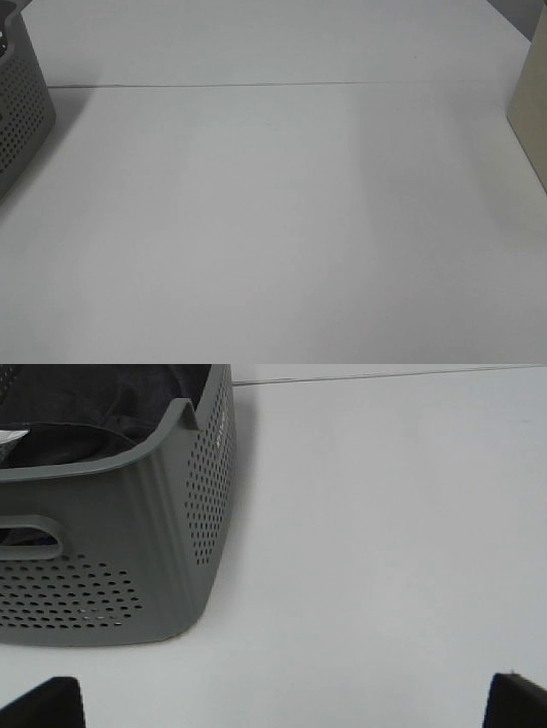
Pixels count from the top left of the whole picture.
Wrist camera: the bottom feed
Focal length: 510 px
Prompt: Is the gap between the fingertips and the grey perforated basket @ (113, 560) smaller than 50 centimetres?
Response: yes

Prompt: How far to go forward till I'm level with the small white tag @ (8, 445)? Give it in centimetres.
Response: Roughly 30.9 centimetres ahead of the tips.

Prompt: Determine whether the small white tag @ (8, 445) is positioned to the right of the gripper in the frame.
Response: no

